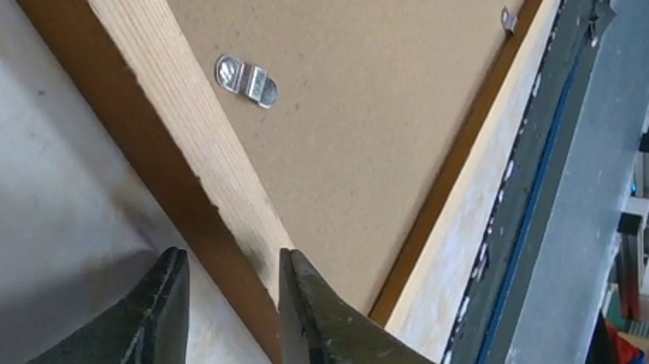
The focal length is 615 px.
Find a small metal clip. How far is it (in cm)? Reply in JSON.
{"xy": [249, 81], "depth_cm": 15.6}
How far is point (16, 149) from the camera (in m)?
0.116
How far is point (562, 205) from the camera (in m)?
0.507
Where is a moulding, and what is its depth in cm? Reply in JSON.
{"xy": [110, 59], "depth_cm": 11.1}
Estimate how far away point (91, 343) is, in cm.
8.9
